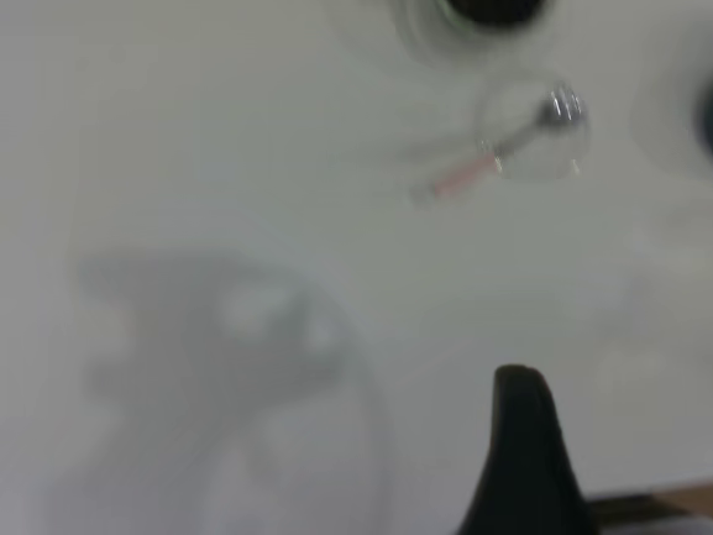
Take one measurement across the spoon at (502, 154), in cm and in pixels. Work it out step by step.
Physical size ≈ 12.6 cm
Edges: (449, 195), (578, 98)
Size in the image = √((578 − 449)² + (195 − 98)²) = 161 px
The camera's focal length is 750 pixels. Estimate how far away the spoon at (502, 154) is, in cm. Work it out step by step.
Distance from the camera = focal length × physical size ÷ size in the image = 750 × 12.6 ÷ 161 = 58.7 cm
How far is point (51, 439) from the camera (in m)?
0.497
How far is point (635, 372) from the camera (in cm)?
57.8
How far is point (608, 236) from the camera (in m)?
0.580
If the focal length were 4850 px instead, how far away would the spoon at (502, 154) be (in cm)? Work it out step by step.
Distance from the camera = focal length × physical size ÷ size in the image = 4850 × 12.6 ÷ 161 = 379.6 cm
